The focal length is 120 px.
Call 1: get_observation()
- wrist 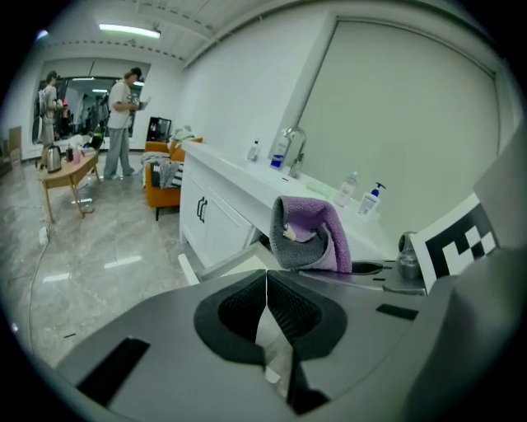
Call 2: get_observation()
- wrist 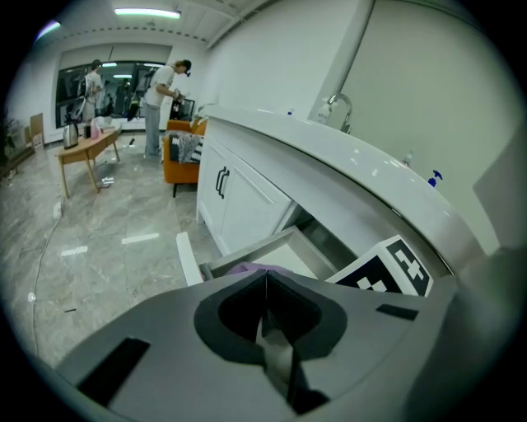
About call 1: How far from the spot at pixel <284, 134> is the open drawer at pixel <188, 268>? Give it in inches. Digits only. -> 25.1
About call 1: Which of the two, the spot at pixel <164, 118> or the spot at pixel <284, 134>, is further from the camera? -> spot at pixel <164, 118>
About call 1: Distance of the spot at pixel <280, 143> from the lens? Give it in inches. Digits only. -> 25.3
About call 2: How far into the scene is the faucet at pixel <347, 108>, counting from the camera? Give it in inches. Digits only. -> 15.2
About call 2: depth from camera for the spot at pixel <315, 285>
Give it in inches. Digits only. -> 2.8
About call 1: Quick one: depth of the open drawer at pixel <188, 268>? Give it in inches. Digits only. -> 8.3
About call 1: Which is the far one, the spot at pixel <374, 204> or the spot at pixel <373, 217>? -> spot at pixel <373, 217>
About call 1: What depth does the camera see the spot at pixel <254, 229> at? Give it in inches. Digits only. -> 14.8
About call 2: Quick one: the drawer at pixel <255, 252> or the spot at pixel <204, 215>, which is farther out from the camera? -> spot at pixel <204, 215>
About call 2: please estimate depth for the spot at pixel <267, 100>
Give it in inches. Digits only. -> 31.6
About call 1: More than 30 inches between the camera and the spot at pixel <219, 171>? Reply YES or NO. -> NO
